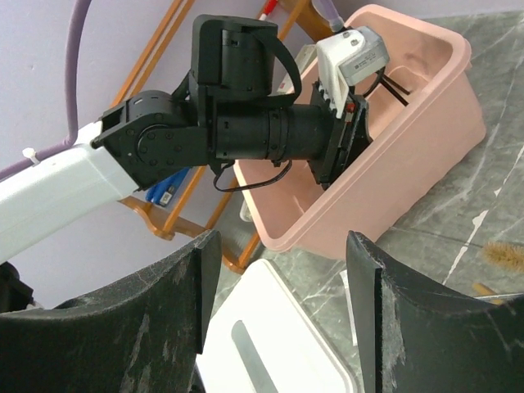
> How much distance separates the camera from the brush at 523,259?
approx. 0.346 meters
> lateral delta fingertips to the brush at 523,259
right: 0.228 meters
